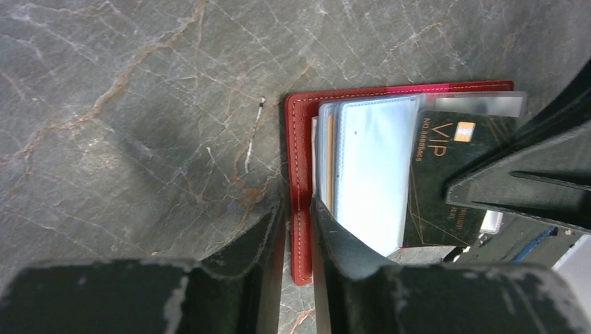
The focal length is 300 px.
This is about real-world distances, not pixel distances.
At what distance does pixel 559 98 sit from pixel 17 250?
0.262m

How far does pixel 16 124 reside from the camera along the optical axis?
3.96 inches

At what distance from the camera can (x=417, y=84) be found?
16.9 cm

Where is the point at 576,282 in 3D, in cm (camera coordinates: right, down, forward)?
(31.3, 13.0, 34.0)

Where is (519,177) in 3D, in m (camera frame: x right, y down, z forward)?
(0.119, 0.005, 0.163)

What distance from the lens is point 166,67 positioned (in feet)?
0.377

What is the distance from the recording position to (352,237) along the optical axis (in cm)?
9.6

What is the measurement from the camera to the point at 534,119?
0.545 ft

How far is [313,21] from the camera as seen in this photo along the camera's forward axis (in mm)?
134

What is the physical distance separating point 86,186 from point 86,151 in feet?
0.046

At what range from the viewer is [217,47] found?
0.396 ft

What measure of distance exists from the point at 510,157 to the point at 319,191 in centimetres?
10.5

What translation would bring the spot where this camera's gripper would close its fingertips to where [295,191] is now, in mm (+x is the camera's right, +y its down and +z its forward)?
(0, -7, 1)

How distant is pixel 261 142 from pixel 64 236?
0.283 feet

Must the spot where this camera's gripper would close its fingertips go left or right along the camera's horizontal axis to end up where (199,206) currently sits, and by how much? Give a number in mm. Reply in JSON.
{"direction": "left", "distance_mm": 43}

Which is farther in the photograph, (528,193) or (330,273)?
(528,193)

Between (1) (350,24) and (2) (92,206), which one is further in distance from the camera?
(1) (350,24)

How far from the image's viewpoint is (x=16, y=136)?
0.101 m

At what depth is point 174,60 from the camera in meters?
0.115

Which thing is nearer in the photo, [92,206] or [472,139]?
[92,206]

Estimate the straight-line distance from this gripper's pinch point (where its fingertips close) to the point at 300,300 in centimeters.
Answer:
6.4

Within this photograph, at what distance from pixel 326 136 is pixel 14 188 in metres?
0.119

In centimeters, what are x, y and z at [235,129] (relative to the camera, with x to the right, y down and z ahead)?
(-2.8, -1.7, 13.3)

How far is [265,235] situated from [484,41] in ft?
0.590

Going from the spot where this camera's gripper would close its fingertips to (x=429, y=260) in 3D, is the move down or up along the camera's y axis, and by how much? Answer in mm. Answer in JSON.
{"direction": "down", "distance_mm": 49}

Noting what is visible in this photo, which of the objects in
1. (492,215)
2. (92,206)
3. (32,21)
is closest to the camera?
(32,21)

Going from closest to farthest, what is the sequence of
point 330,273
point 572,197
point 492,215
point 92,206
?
1. point 330,273
2. point 92,206
3. point 572,197
4. point 492,215
